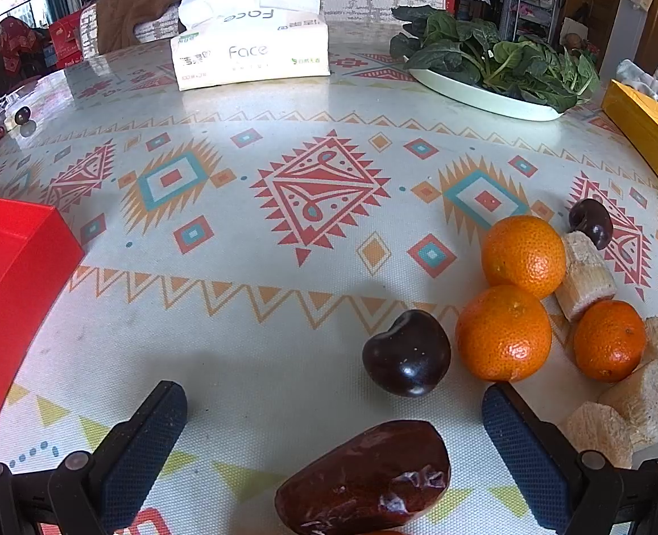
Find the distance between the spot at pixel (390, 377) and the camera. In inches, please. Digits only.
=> 3.9
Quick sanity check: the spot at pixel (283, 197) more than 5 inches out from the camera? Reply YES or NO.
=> YES.
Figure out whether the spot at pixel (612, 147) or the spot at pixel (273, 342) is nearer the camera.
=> spot at pixel (273, 342)
